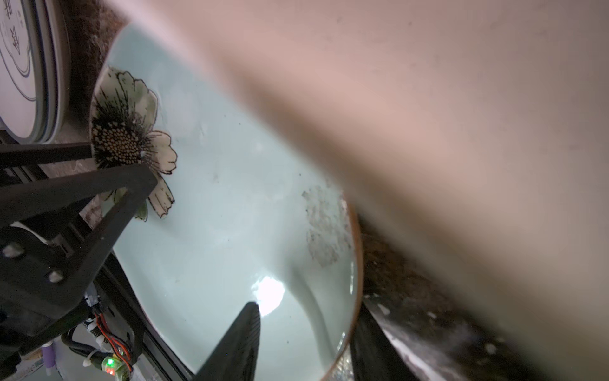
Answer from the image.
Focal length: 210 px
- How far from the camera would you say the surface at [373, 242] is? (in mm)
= 93
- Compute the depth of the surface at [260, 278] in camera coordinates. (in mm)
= 115
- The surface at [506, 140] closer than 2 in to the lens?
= no
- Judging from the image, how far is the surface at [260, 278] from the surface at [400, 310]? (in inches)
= 2.7
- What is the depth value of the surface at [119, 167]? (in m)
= 0.119
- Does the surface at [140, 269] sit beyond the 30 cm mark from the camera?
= no
